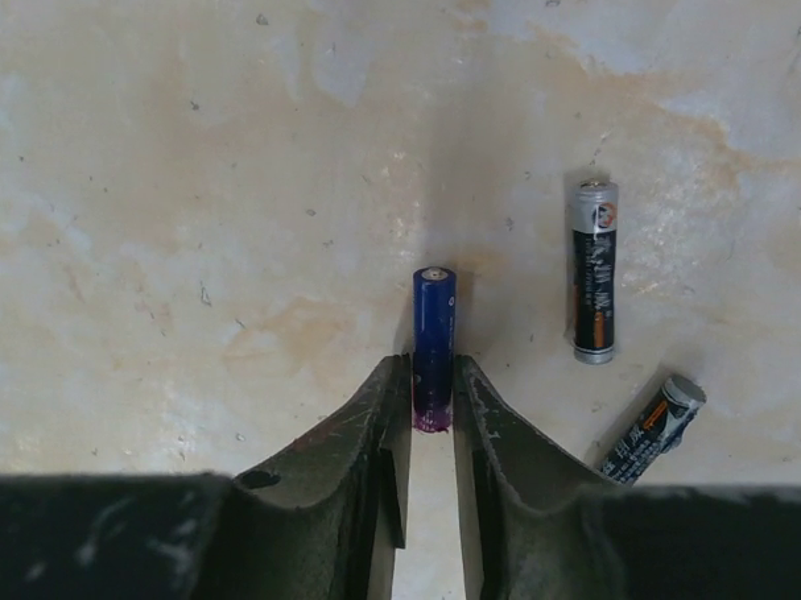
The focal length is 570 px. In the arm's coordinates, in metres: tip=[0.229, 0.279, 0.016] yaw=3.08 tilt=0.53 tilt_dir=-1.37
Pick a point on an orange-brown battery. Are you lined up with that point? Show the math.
Orange-brown battery: at (653, 429)
Spot straight below the gripper: (428, 365)
Offset right in the picture ~ 0.058 m
Offset up in the picture ~ -0.009 m
Picture right, in the arm's axes = (cos(yaw), sin(yaw)) = (cos(3.08), sin(3.08)) = (-0.998, 0.062)
Picture up, in the arm's axes = (-sin(yaw), cos(yaw)) = (-0.062, -0.998)
Move = offset right * picture right + offset up * picture up = 0.058 * (-0.998, 0.062) + (-0.009) * (-0.062, -0.998) = (-0.057, 0.013) m
New position = tip + move = (0.229, 0.279) + (-0.057, 0.013) = (0.172, 0.292) m
Length of the move = sqrt((-0.057)**2 + 0.013**2) = 0.058 m
Lined up (within 0.02 m)? 0.058 >= 0.02, so no
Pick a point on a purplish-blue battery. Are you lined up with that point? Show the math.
Purplish-blue battery: at (434, 315)
Spot straight below the gripper: (428, 365)
Offset right in the picture ~ 0.003 m
Offset up in the picture ~ 0.017 m
Picture right, in the arm's axes = (cos(yaw), sin(yaw)) = (cos(3.08), sin(3.08)) = (-0.998, 0.062)
Picture up, in the arm's axes = (-sin(yaw), cos(yaw)) = (-0.062, -0.998)
Move = offset right * picture right + offset up * picture up = 0.003 * (-0.998, 0.062) + 0.017 * (-0.062, -0.998) = (-0.004, -0.017) m
New position = tip + move = (0.229, 0.279) + (-0.004, -0.017) = (0.225, 0.262) m
Length of the move = sqrt((-0.004)**2 + (-0.017)**2) = 0.017 m
Lined up (within 0.02 m)? 0.017 < 0.02, so yes
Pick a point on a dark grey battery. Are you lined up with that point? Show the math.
Dark grey battery: at (594, 273)
Spot straight below the gripper: (428, 365)
Offset right in the picture ~ 0.038 m
Offset up in the picture ~ 0.030 m
Picture right, in the arm's axes = (cos(yaw), sin(yaw)) = (cos(3.08), sin(3.08)) = (-0.998, 0.062)
Picture up, in the arm's axes = (-sin(yaw), cos(yaw)) = (-0.062, -0.998)
Move = offset right * picture right + offset up * picture up = 0.038 * (-0.998, 0.062) + 0.030 * (-0.062, -0.998) = (-0.040, -0.028) m
New position = tip + move = (0.229, 0.279) + (-0.040, -0.028) = (0.189, 0.251) m
Length of the move = sqrt((-0.040)**2 + (-0.028)**2) = 0.049 m
Lined up (within 0.02 m)? 0.049 >= 0.02, so no
